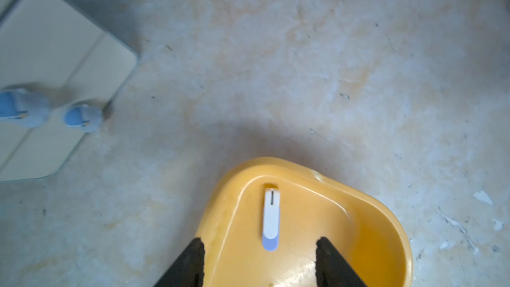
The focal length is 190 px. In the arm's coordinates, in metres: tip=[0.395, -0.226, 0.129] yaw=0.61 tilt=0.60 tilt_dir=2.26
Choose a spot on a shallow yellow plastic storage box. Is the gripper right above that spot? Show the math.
Shallow yellow plastic storage box: pixel (251, 277)
Spot straight below the gripper: (269, 204)
Error right in the picture ≈ -0.020 m
Error up in the picture ≈ -0.073 m
Picture right, in the arm's axes = (cos(yaw), sin(yaw)) = (cos(0.61), sin(0.61)) = (0.820, 0.573)
Picture up, in the arm's axes = (-sin(yaw), cos(yaw)) = (-0.573, 0.820)
Move = error right × picture right + error up × picture up = -0.020 × (0.820, 0.573) + (-0.073) × (-0.573, 0.820) = (0.025, -0.071) m
Goal = tip + move = (0.395, -0.226) + (0.025, -0.071) = (0.420, -0.297) m
Length of the move = √(0.025² + (-0.071)²) = 0.075 m
Lined up (within 0.02 m)? 0.075 ≥ 0.02, so no
